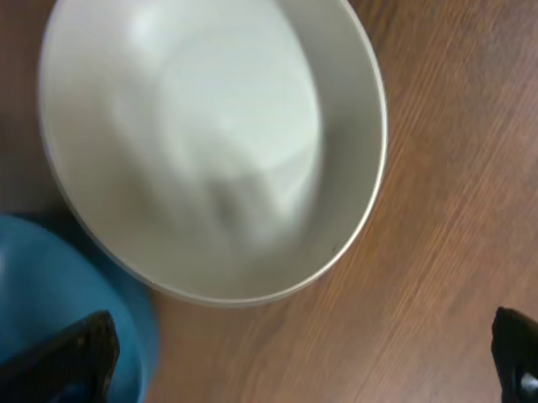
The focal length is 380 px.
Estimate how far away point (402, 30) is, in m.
0.200
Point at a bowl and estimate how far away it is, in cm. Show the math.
Pixel: (213, 105)
Edge pixels: (45, 147), (385, 147)
Apparent span = 385 - 45 = 340 px
Actual span ≈ 20.1 cm
Depth = focal length * actual span / apparent span = 380 * 20.1 / 340 = 22.5 cm
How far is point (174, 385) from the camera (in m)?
0.332
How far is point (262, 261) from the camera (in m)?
0.266
